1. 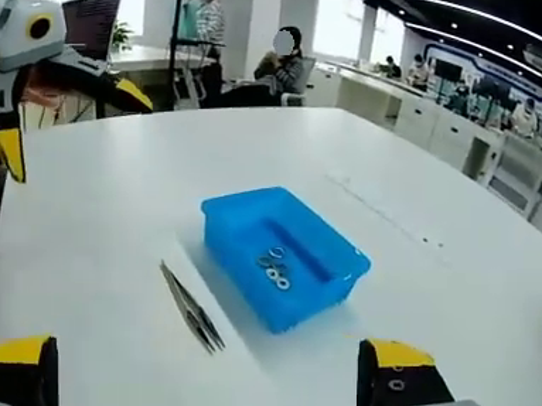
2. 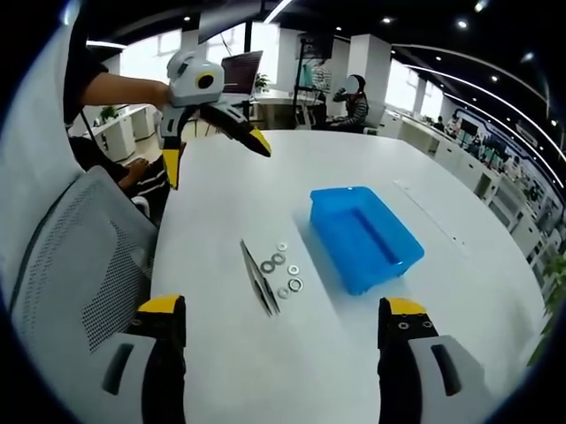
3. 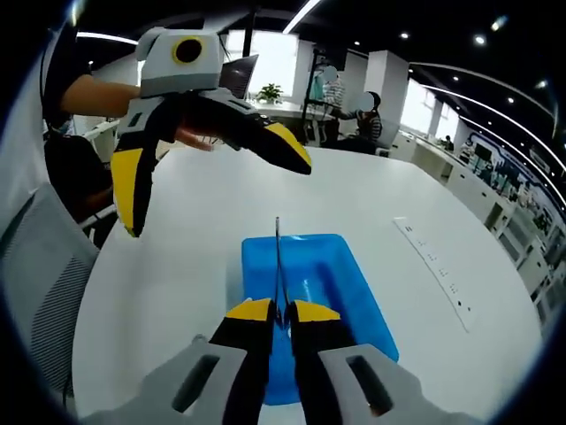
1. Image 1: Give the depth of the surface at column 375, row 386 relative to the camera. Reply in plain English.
I'd estimate 0.080 m.
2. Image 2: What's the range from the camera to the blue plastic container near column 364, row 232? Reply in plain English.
The depth is 0.301 m.
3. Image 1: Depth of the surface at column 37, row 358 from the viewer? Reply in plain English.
0.069 m or so.
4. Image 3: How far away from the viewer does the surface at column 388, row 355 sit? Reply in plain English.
0.110 m or so.
